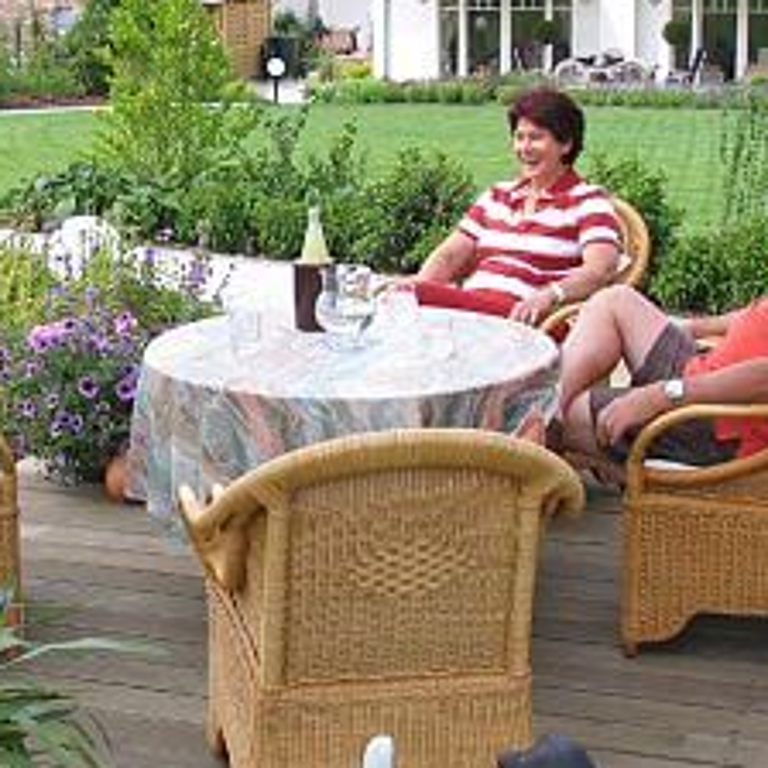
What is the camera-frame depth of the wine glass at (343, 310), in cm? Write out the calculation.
Edge pixels: (346, 265), (346, 345)
Actual size across the line of sight ≈ 19.2 cm
Size in the image = 345 - 265 = 80 px
Focal length ≈ 2040 px
Distance = focal length · actual size / size in the image = 2040 · 19.2 / 80 = 489.6 cm
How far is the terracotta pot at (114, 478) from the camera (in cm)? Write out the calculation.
Edge pixels: (122, 449), (123, 502)
Actual size across the line of sight ≈ 16.1 cm
Size in the image = √((123 - 122)² + (502 - 449)²) = 53 px
Distance = focal length · actual size / size in the image = 2040 · 16.1 / 53 = 619.7 cm
